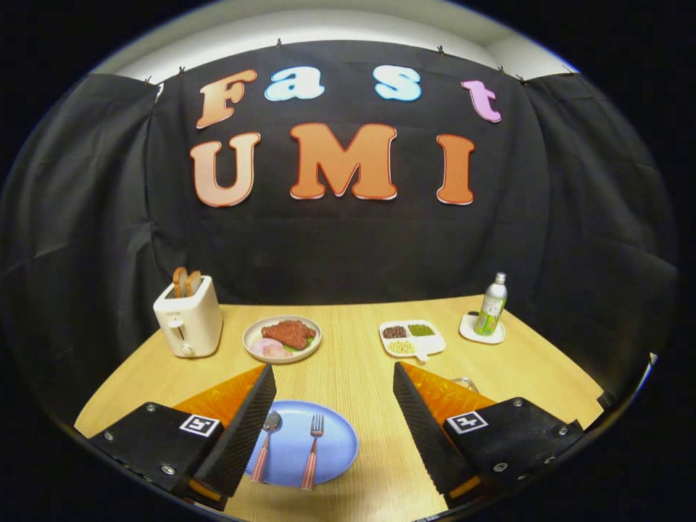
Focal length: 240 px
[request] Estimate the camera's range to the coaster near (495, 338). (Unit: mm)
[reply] about 496 millimeters
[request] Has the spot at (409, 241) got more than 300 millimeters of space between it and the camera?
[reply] yes
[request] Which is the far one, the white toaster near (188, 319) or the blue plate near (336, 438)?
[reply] the white toaster
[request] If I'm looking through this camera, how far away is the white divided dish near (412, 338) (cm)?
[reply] about 52.8 centimeters
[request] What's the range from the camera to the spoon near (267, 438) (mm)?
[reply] about 244 millimeters
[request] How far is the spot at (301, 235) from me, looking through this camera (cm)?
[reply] about 79.9 centimeters
